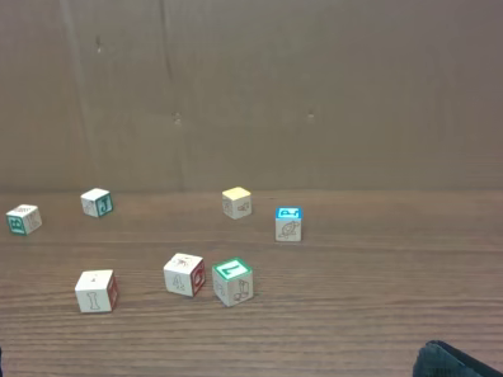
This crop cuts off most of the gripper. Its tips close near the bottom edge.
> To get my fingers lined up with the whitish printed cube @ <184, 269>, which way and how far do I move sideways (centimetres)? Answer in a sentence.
To line the gripper up with the whitish printed cube @ <184, 269>, it needs to move 3.5 centimetres to the left.
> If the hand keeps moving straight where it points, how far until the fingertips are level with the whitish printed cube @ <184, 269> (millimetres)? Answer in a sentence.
Ignoring sideways offset, the whitish printed cube @ <184, 269> is ahead of the fingertips along the tool axis by 270 millimetres.
